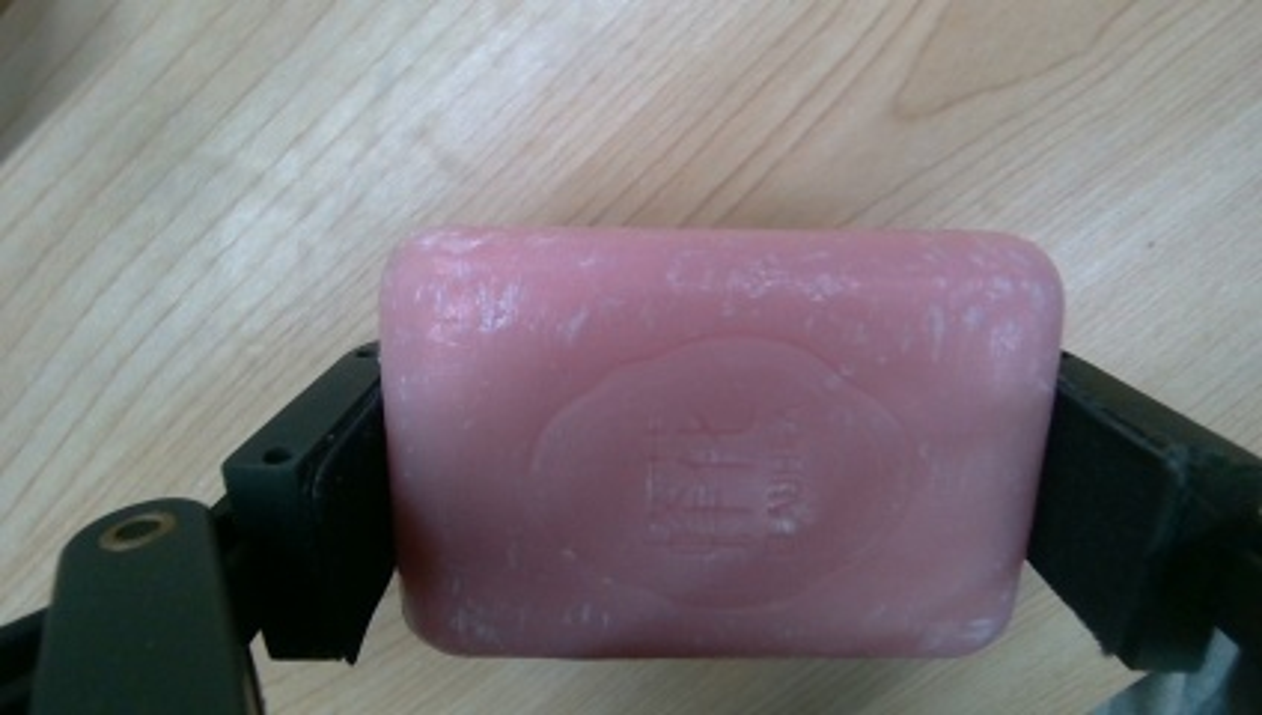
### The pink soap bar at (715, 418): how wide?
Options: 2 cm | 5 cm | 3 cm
5 cm

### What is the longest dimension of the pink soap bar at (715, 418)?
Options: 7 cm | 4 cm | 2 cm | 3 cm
7 cm

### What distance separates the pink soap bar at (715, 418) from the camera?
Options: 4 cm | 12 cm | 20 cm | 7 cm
7 cm

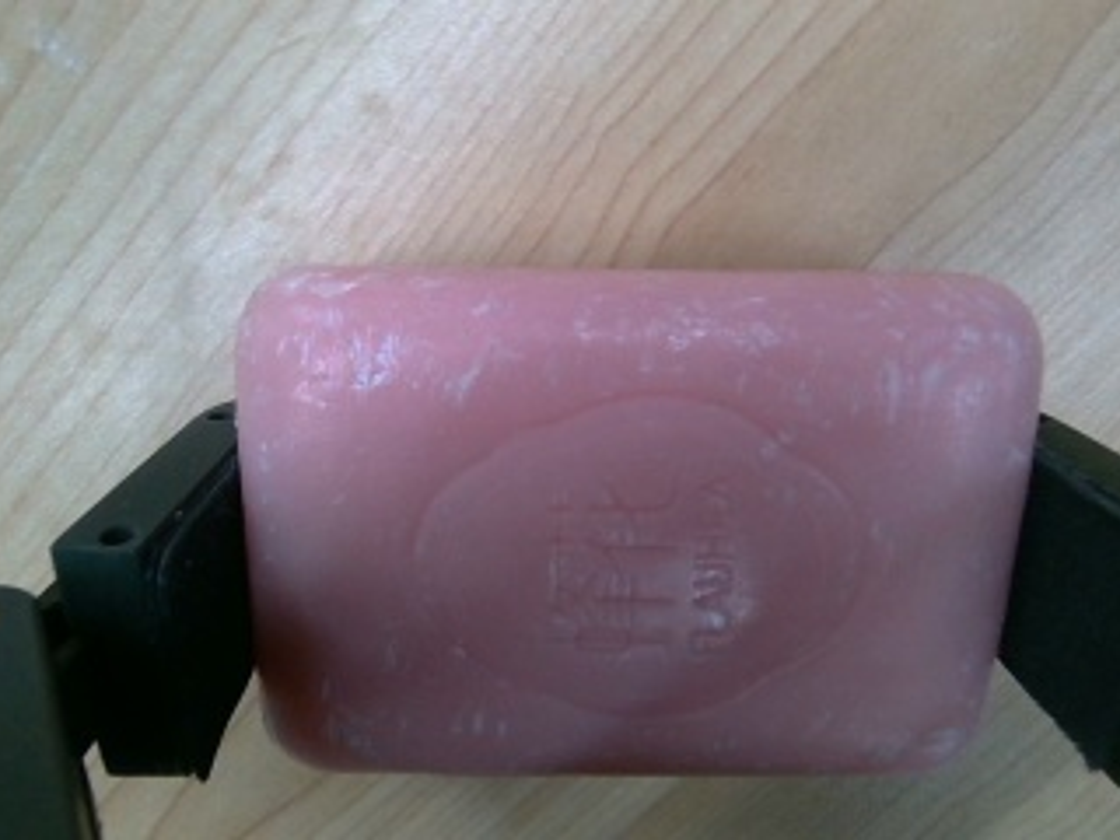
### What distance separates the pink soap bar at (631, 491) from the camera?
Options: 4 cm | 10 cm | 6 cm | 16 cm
6 cm

